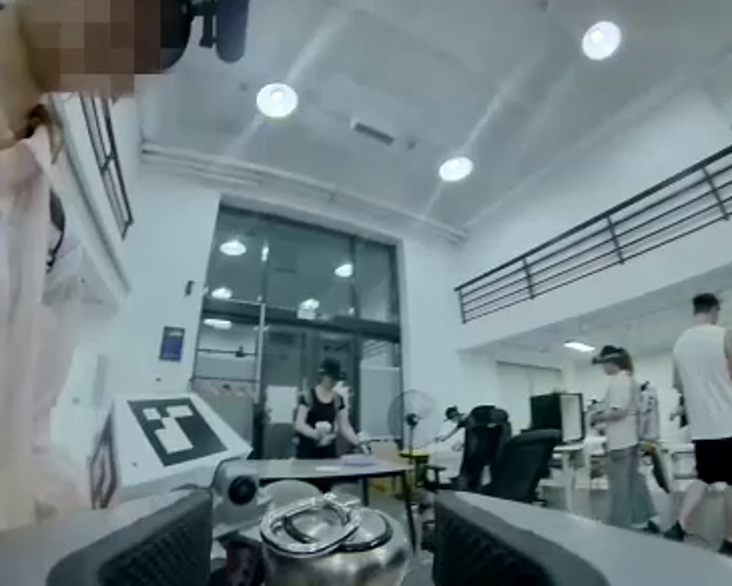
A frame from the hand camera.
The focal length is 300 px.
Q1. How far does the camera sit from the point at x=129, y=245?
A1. 3.86 m.

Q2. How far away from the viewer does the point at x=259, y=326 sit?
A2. Somewhere near 4.41 m.

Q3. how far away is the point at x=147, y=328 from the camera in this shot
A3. I'd estimate 3.62 m.

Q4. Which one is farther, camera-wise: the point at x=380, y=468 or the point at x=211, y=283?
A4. Probably the point at x=211, y=283.

